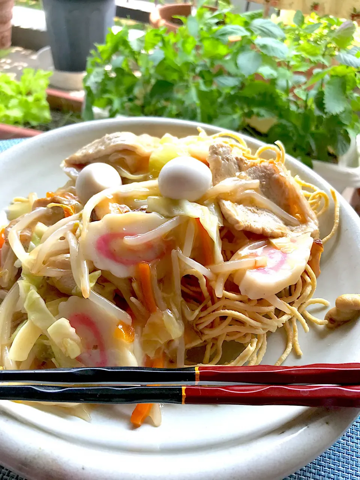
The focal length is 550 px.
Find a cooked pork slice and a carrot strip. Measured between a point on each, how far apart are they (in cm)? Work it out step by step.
Cooked pork slice: at (269, 190), depth ≈ 30.7 cm
Carrot strip: at (144, 407), depth ≈ 25.2 cm
Gap across the image ≈ 12.3 cm
Depth gap = 30.7 − 25.2 = 5.5 cm
Distance = √(gap across the image² + depth gap²) = √(12.3² + 5.5²) = 13.5 cm
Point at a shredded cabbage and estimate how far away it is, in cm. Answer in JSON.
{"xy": [191, 213], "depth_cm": 27.5}
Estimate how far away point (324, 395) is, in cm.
23.1
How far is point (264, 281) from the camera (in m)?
0.27
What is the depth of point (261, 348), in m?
0.29
